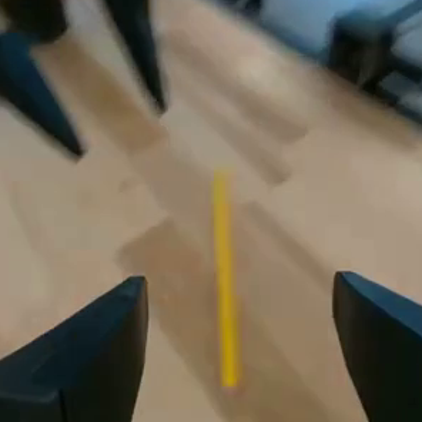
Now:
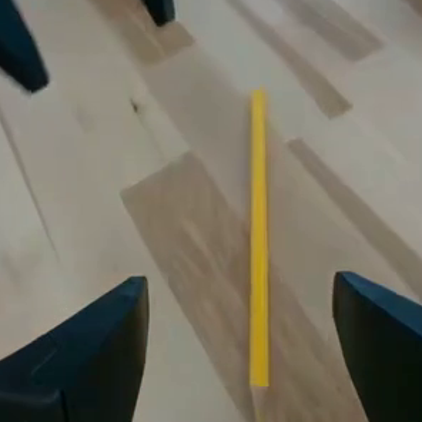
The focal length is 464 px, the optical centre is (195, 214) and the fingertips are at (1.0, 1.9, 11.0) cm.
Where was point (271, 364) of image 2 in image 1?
[240, 376]
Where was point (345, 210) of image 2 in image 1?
[292, 254]
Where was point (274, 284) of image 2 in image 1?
[242, 316]
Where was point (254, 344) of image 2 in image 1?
[224, 361]
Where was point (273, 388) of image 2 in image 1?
[242, 394]
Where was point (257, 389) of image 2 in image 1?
[229, 395]
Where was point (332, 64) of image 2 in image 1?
[273, 147]
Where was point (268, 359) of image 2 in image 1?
[237, 373]
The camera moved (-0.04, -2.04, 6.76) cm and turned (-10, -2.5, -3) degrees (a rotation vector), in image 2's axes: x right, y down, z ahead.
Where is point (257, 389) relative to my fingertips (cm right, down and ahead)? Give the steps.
In image 1: (229, 395)
Lens distortion: small
Without the rotation = (229, 395) rotated by (10, 2.5, 3) degrees = (240, 309)
Parallax in y = 309 - 389 = -80 px
Pixels from centre = 309 - 214 = 95 px
Depth = (focal length * move down - pixels from centre * move ahead) / parallax = (464 * (-2.04) - 95 * 6.76) / (-80) = (-946.56 - 642.2) / (-80) = -1588.76 / (-80) = 19.9 cm
Right of the camera = (x - centre x) * depth / focal length = (257 - 195) * 19.9 / 464 = 2.7 cm
Down from the camera = (y - centre y) * depth / focal length = (389 - 214) * 19.9 / 464 = 7.5 cm
Offset = (right, down, depth) - fingertips = (2.7, 7.5, 19.9) - (1.0, 1.9, 11.0) = (1.7, 5.6, 8.9) cm
Between the fingers? no
